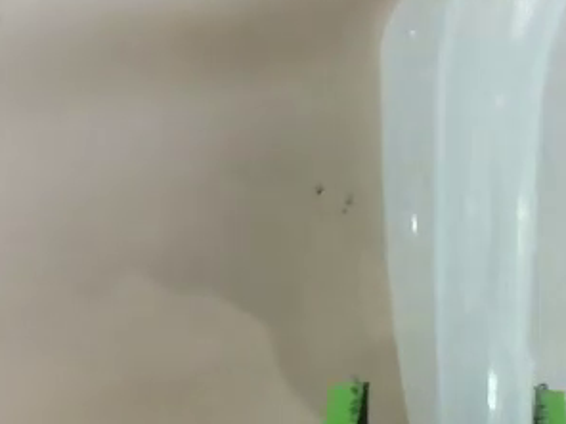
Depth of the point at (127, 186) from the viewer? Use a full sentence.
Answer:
In camera coordinates, the point at (127, 186) has a depth of 6.4 inches.
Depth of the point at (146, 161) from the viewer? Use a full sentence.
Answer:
In camera coordinates, the point at (146, 161) has a depth of 6.4 inches.
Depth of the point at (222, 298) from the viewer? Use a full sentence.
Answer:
In camera coordinates, the point at (222, 298) has a depth of 6.9 inches.
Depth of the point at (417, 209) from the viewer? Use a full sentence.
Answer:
In camera coordinates, the point at (417, 209) has a depth of 6.9 inches.
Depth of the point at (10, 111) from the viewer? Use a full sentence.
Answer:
In camera coordinates, the point at (10, 111) has a depth of 6.0 inches.
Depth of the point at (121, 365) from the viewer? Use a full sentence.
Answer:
In camera coordinates, the point at (121, 365) has a depth of 6.9 inches.
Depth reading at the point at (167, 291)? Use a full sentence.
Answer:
The z-distance from the camera to the point at (167, 291) is 6.8 inches.
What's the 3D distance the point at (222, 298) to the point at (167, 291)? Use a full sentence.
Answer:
The direct distance between the point at (222, 298) and the point at (167, 291) works out to 0.6 inches.
